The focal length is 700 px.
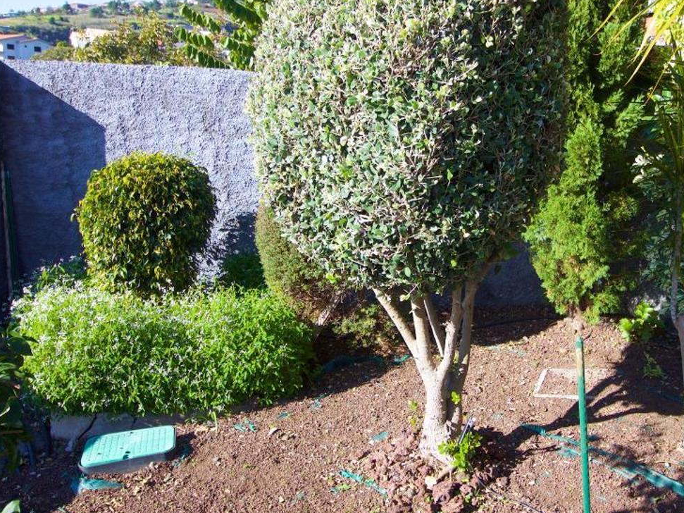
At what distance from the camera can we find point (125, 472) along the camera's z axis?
4300 millimetres

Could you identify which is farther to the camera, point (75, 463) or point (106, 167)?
point (106, 167)

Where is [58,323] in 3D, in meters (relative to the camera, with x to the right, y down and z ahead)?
(-2.03, 0.48, 5.34)

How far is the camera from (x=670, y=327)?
6.13 metres

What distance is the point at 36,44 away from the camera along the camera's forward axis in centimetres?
5860

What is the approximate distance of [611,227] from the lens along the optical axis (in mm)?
5663

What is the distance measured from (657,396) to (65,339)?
164 inches

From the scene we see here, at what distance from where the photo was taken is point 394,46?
2931 mm

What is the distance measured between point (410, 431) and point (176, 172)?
10.8 ft

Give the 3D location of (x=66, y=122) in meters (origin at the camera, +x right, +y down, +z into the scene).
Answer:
(-2.78, -1.37, 7.42)

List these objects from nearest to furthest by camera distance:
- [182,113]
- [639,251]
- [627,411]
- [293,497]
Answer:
[293,497] < [627,411] < [639,251] < [182,113]

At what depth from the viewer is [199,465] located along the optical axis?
4.34 m

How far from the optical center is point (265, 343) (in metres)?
5.16

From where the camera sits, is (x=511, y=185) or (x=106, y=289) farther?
(x=106, y=289)

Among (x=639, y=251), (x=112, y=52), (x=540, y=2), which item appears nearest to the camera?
(x=540, y=2)

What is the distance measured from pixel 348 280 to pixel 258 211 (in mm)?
3331

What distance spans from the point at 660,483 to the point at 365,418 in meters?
1.87

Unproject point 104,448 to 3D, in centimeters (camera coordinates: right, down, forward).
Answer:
(-140, 114, 441)

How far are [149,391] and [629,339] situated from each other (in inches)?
152

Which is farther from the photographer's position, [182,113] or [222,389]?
[182,113]

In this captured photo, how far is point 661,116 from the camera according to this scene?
393cm

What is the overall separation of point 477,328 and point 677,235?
2480 mm

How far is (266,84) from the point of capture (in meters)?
3.49
